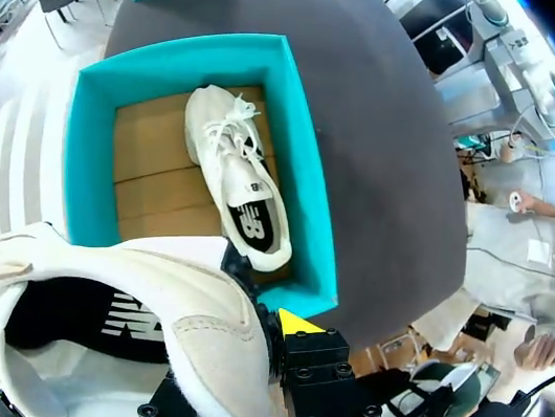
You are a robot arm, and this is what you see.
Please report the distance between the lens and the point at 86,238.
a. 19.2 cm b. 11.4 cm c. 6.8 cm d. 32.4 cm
a
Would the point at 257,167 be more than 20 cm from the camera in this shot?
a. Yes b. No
a
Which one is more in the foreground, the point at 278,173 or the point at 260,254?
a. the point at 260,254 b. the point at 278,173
a
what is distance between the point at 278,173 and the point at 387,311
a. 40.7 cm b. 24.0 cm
a
